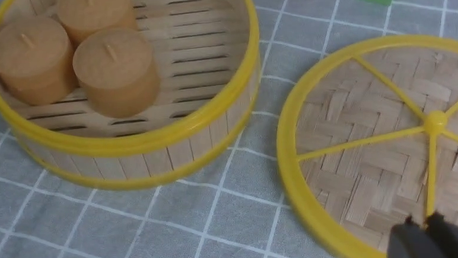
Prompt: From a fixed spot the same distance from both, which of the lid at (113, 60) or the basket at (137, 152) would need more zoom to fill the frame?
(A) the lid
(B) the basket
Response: A

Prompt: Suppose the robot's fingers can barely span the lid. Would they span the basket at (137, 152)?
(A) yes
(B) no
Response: B

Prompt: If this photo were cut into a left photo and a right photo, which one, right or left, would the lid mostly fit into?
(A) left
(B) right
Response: A

